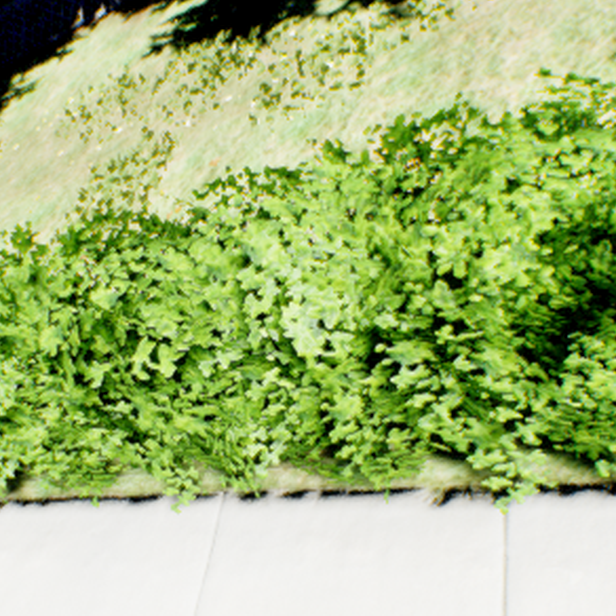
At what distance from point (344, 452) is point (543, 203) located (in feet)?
5.22

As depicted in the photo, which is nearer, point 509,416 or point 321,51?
point 509,416

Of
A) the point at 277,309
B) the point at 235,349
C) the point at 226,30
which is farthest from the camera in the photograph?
the point at 226,30

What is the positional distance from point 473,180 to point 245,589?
2596mm

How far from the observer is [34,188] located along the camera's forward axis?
9863 millimetres

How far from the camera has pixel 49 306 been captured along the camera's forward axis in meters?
3.91

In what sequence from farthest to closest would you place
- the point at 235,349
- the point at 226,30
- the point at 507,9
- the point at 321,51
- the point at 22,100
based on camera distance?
the point at 22,100, the point at 226,30, the point at 321,51, the point at 507,9, the point at 235,349

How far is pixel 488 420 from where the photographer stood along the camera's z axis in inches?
137

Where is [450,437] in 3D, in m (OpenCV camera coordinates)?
(0.71, 0.67, 3.50)

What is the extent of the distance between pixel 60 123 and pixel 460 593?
10.3m

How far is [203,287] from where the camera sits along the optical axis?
11.1 feet

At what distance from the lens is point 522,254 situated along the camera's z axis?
8.11 feet

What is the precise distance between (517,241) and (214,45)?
8.73 meters

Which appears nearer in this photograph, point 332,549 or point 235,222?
point 235,222

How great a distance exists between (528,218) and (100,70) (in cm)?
1133

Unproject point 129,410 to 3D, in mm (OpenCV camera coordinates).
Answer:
(-1161, 666, 4210)

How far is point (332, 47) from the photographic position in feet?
27.9

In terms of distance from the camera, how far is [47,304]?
3562 millimetres

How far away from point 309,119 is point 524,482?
511 cm

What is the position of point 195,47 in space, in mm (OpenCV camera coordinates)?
(-1781, -3934, 10554)

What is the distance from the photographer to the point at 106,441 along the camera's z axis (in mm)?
4566

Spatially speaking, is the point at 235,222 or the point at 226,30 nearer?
the point at 235,222

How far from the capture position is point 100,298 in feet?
11.3
